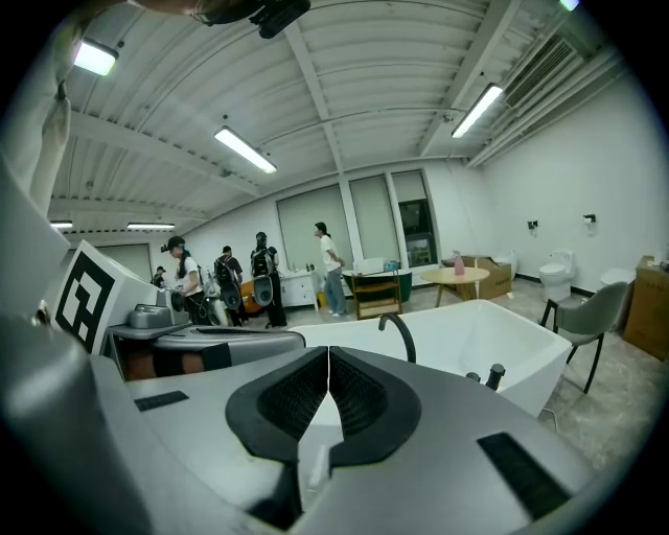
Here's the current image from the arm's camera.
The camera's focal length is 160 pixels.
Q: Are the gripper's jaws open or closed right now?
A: Nearly closed
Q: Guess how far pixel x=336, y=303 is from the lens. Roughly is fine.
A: From the lens, pixel x=336, y=303 is about 8ft away.
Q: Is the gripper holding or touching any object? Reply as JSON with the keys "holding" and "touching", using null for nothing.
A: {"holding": null, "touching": null}
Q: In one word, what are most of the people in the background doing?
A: Standing
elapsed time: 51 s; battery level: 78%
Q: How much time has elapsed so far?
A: 51 s
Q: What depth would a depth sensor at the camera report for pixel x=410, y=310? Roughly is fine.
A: Looking through the camera, pixel x=410, y=310 is about 7ft away.
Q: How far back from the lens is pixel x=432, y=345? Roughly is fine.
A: The camera is separated from pixel x=432, y=345 by 3ft.
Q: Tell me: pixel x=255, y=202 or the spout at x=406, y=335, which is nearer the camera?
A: Comparing pixel x=255, y=202 with the spout at x=406, y=335, the nearer to the camera is the spout at x=406, y=335.
